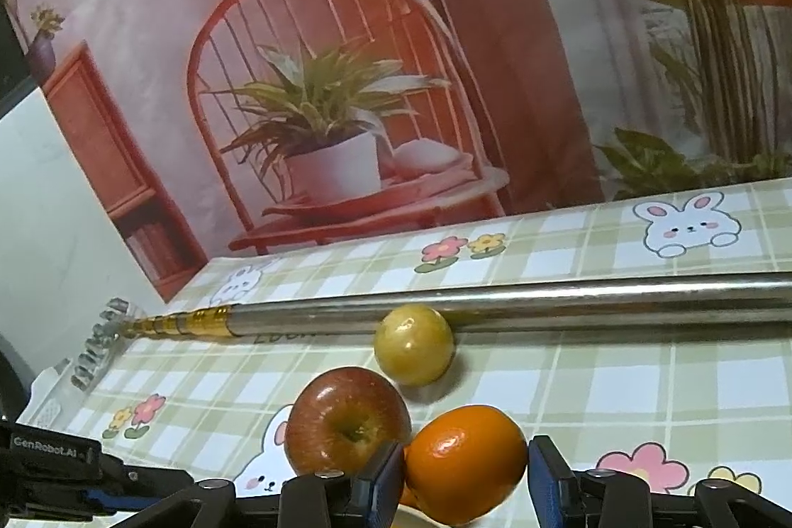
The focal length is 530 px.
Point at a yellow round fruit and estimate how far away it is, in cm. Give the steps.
Position in the image: (413, 344)
Edges: (414, 305), (414, 386)
Size in the image = 386 − 305 = 81 px
Actual size ≈ 4.8 cm
Distance from the camera = focal length × actual size / size in the image = 530 × 4.8 / 81 = 31.4 cm
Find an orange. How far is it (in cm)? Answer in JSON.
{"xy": [464, 462], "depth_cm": 13.6}
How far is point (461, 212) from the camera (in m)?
0.696
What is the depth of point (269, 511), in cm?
8.8
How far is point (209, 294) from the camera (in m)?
0.577
